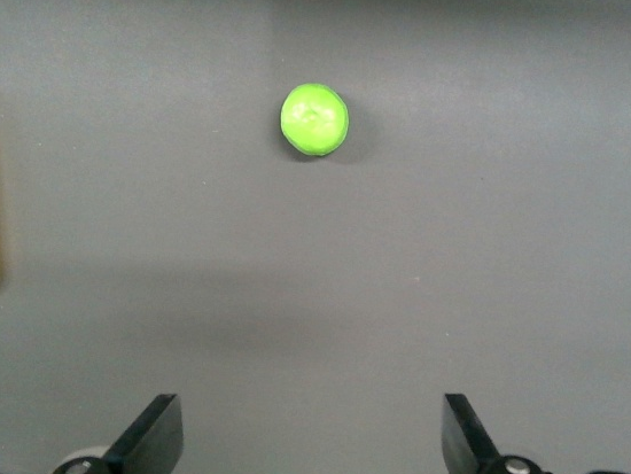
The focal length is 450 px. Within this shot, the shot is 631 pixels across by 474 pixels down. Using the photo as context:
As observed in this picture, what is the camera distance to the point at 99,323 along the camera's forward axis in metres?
0.600

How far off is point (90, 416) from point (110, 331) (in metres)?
0.137

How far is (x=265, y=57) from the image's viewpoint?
524 mm

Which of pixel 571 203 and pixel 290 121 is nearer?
pixel 290 121

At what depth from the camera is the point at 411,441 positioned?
603 mm

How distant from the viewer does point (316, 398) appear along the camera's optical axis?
0.601 meters

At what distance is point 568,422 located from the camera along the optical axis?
584mm

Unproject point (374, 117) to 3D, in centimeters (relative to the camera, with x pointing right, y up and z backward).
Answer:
(7.0, 14.1, -52.8)

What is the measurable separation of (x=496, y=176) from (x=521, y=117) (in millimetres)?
73

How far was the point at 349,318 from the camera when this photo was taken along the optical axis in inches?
22.67

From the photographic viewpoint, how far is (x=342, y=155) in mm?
538

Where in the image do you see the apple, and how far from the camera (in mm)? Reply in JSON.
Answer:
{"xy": [314, 119], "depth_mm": 467}

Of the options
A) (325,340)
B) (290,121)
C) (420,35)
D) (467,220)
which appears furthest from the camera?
(325,340)

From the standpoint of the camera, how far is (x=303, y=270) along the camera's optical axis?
0.568m

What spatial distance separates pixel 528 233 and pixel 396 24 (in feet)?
0.967

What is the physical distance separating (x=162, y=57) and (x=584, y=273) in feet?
1.901

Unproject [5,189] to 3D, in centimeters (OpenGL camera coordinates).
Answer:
(-39.3, 5.9, -57.5)

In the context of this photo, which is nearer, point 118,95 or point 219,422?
point 118,95
